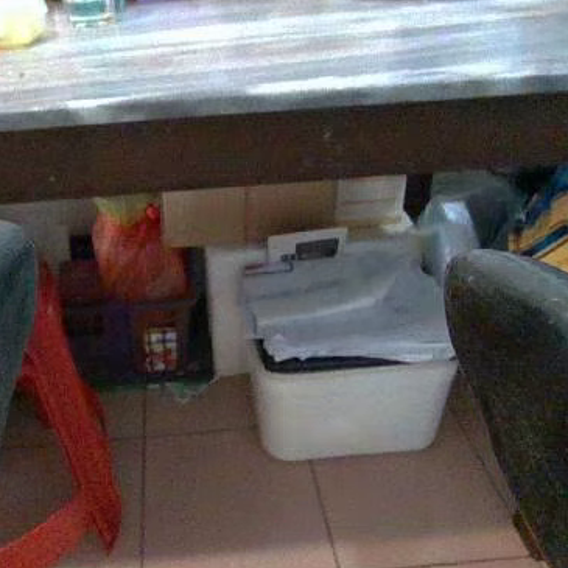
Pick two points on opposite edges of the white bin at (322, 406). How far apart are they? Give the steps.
Real size ~ 28.5 cm
Edge pixels: (255, 404), (441, 412)
Apparent size = sqrt((441 - 255)**2 + (412 - 404)**2) = 186 px
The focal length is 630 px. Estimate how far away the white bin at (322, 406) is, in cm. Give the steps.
Distance = focal length * real size / apparent size = 630 * 28.5 / 186 = 96.5 cm
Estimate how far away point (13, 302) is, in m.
0.088
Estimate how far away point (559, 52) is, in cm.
53.7
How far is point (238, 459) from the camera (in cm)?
101.4
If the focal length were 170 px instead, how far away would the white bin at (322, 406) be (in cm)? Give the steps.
Distance = focal length * real size / apparent size = 170 * 28.5 / 186 = 26.0 cm
